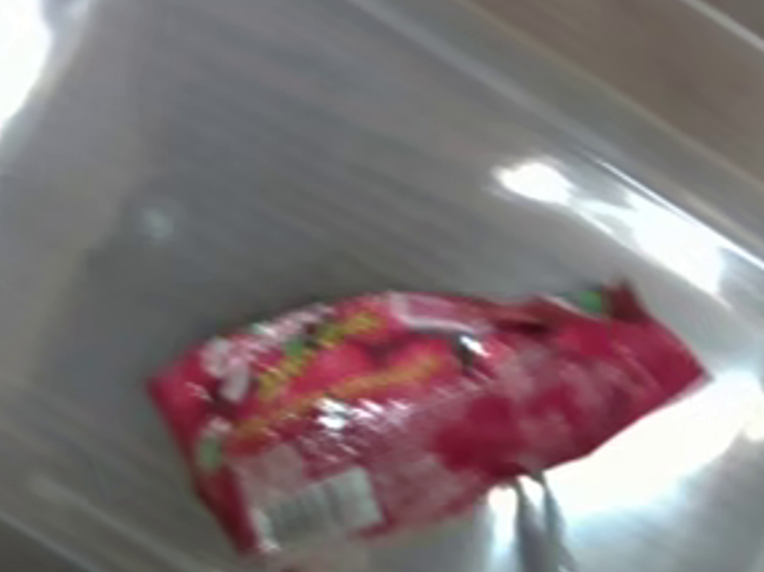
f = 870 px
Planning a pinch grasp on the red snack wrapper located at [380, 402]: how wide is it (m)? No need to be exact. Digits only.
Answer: 0.06
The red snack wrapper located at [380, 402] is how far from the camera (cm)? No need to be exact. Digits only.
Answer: 23
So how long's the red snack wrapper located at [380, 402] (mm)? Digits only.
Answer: 129
